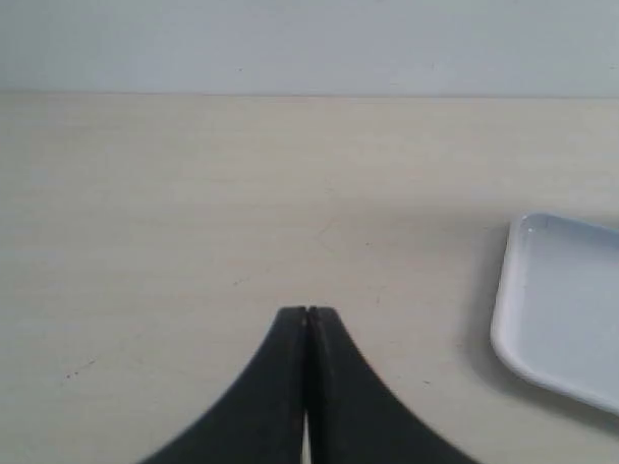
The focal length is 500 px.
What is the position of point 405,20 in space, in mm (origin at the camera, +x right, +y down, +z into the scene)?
(113, -249, 585)

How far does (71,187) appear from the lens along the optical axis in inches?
17.82

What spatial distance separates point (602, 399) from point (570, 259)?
126 mm

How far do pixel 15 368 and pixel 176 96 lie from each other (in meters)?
0.407

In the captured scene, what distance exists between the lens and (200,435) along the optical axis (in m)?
0.068

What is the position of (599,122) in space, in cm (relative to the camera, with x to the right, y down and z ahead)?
(33.6, -12.7, 58.4)

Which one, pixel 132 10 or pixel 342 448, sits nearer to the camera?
pixel 342 448

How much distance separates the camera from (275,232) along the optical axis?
406mm

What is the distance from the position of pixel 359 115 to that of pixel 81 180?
311 millimetres

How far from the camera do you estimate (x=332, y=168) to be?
1.604 feet

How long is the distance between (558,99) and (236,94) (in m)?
0.408

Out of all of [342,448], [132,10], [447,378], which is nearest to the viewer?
[342,448]

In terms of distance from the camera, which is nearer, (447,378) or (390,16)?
(447,378)

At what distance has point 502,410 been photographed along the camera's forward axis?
286mm

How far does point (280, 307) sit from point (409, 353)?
0.293 feet

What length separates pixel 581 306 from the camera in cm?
34.8

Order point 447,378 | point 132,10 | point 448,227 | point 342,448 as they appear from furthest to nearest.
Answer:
point 132,10 → point 448,227 → point 447,378 → point 342,448

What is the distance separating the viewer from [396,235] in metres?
0.407

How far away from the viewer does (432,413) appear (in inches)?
11.15

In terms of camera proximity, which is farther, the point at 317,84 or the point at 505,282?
the point at 317,84

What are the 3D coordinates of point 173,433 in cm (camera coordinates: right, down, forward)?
(-7.2, 10.6, 27.1)

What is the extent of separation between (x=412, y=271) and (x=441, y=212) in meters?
0.085

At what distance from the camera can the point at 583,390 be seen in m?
0.294
